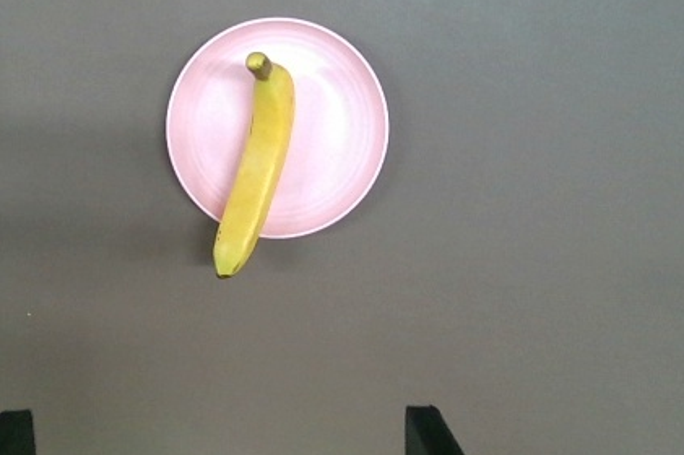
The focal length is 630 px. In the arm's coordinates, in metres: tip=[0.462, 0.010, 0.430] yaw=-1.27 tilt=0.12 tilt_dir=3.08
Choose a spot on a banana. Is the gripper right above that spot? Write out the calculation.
Banana: pixel (267, 143)
Where the gripper would land: (264, 156)
Offset right in the picture ≈ 0.002 m
Offset up in the picture ≈ 0.011 m
Picture right, in the arm's axes = (cos(yaw), sin(yaw)) = (cos(-1.27), sin(-1.27)) = (0.296, -0.955)
Picture up, in the arm's axes = (-sin(yaw), cos(yaw)) = (0.955, 0.296)
Move = offset right * picture right + offset up * picture up = 0.002 * (0.296, -0.955) + 0.011 * (0.955, 0.296) = (0.011, 0.001) m
New position = tip + move = (0.462, 0.010) + (0.011, 0.001) = (0.473, 0.011) m
Distance to move = sqrt(0.011^2 + 0.001^2) = 0.011 m
Lined up (within 0.02 m)? 0.011 < 0.02, so yes
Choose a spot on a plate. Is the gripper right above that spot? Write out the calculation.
Plate: pixel (340, 135)
Where the gripper would land: (264, 156)
Offset right in the picture ≈ 0.068 m
Offset up in the picture ≈ 0.012 m
Picture right, in the arm's axes = (cos(yaw), sin(yaw)) = (cos(-1.27), sin(-1.27)) = (0.296, -0.955)
Picture up, in the arm's axes = (-sin(yaw), cos(yaw)) = (0.955, 0.296)
Move = offset right * picture right + offset up * picture up = 0.068 * (0.296, -0.955) + 0.012 * (0.955, 0.296) = (0.032, -0.061) m
New position = tip + move = (0.462, 0.010) + (0.032, -0.061) = (0.494, -0.051) m
Distance to move = sqrt(0.032^2 + (-0.061)^2) = 0.069 m
Lined up (within 0.02 m)? 0.069 >= 0.02, so no
